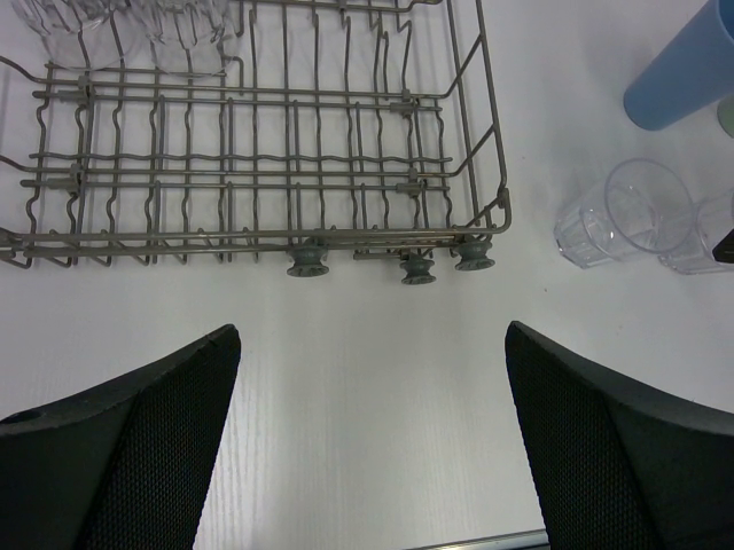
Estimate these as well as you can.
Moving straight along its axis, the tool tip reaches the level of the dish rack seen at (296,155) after 26.3 centimeters.
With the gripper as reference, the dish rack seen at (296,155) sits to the left.
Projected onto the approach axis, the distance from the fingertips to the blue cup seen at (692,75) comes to 32.1 centimeters.
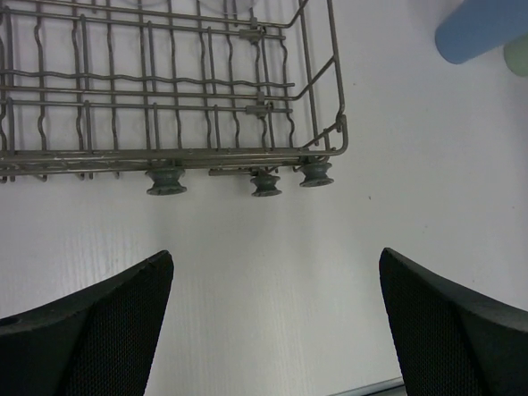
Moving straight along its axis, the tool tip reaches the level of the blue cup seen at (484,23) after 33.3 centimeters.
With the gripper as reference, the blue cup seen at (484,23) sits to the right.
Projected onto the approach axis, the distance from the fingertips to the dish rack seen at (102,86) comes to 21.8 centimeters.
